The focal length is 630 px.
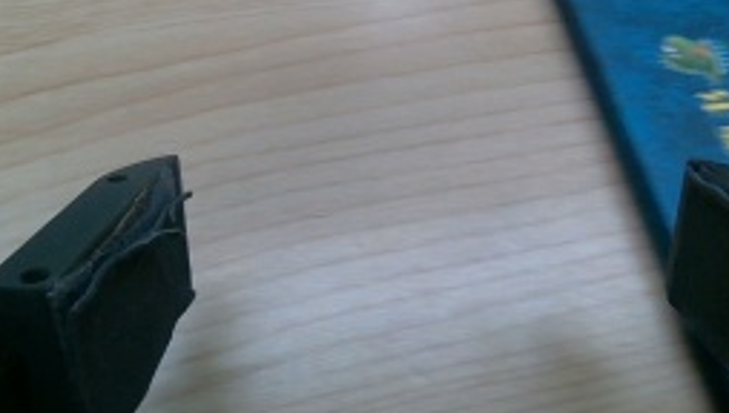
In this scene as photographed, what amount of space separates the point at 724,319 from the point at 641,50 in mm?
81

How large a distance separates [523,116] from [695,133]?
0.119ft

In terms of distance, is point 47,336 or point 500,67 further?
point 500,67

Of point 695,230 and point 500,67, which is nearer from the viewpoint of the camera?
point 695,230

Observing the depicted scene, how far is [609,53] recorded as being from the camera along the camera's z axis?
142 mm

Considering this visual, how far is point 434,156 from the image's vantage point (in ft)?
0.435

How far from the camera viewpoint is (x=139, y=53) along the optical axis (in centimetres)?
14.1

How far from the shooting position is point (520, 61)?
0.146 m

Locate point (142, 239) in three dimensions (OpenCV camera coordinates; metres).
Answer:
(-0.028, 0.004, 0.078)

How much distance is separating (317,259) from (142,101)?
0.174ft

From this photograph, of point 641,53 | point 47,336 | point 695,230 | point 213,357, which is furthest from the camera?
point 641,53

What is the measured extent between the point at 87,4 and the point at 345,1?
0.062 meters

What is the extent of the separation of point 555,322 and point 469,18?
0.251ft

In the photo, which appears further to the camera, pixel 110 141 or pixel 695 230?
pixel 110 141

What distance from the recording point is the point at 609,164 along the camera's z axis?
13.4 centimetres

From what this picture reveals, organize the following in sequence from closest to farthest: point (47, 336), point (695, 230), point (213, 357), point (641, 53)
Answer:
point (47, 336)
point (695, 230)
point (213, 357)
point (641, 53)

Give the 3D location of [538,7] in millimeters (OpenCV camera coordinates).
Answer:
(44, -50, 155)

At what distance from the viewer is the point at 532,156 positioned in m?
0.134

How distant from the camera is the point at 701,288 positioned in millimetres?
85

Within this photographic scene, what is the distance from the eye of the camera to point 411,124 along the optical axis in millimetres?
136

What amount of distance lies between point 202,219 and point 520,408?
6.9 centimetres

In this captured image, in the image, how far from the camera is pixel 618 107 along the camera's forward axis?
13.5 centimetres

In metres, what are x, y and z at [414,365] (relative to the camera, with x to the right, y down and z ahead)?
(0.009, 0.028, 0.113)
